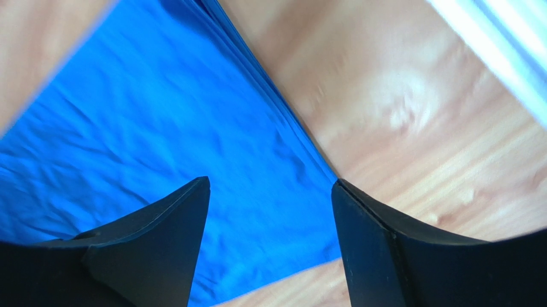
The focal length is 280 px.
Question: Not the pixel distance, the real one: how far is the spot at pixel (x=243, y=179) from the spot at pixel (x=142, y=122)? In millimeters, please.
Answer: 88 mm

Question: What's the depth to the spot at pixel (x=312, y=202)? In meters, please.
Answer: 0.208 m

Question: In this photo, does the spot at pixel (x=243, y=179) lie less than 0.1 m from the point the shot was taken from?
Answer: no

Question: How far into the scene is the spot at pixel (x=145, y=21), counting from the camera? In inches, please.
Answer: 6.9 in

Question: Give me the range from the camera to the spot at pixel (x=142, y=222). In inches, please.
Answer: 3.4 in

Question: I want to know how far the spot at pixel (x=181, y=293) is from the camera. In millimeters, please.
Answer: 107 mm

